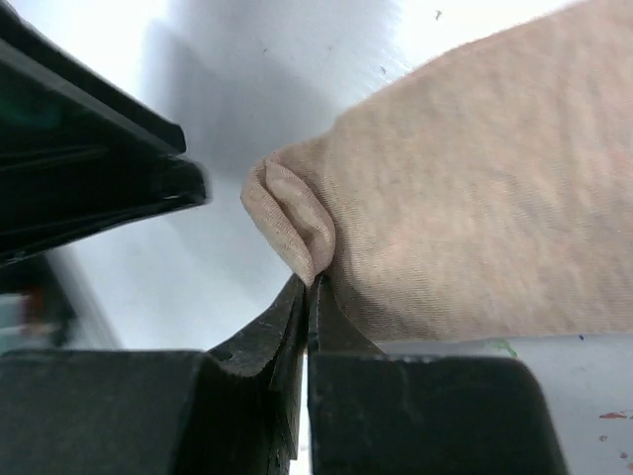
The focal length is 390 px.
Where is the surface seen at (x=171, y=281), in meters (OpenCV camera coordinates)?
(-0.088, 0.026, 0.223)

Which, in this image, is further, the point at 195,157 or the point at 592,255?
the point at 195,157

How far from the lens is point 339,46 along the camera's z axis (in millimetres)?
139

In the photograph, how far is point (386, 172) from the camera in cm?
12.6

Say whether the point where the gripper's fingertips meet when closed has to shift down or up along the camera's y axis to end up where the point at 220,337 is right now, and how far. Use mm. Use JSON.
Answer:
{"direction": "down", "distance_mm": 35}

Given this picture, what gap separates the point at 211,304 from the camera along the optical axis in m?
0.20

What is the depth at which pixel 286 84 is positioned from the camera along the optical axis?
0.509 ft

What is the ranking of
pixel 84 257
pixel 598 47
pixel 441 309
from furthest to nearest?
pixel 84 257 > pixel 441 309 > pixel 598 47

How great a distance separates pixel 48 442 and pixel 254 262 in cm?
14.9

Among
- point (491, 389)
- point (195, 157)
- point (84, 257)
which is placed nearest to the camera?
point (491, 389)

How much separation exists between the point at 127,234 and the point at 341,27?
18.8cm

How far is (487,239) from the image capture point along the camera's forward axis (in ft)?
0.36

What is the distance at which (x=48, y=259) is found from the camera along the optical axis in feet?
1.10

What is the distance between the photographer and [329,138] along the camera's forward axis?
5.47 inches

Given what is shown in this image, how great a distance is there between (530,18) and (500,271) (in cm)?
6.9

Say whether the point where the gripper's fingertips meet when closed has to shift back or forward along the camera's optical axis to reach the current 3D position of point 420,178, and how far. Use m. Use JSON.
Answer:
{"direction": "back", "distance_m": 0.030}

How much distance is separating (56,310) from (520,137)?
36.6cm

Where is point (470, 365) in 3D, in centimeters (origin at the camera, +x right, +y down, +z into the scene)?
(1.2, 1.1, 3.3)

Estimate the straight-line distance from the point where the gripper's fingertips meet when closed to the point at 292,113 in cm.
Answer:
6.8

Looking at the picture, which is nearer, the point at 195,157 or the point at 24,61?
the point at 24,61

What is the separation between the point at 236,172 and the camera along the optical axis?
178 millimetres

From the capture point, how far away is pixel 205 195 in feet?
0.44

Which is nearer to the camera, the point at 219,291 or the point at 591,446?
the point at 591,446

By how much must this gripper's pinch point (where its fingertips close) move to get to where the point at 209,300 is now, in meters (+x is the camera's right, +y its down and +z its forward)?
(-0.055, 0.015, 0.054)

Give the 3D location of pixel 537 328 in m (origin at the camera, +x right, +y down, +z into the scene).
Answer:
(0.058, 0.025, 0.106)

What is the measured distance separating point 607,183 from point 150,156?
0.410ft

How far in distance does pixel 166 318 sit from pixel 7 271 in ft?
0.73
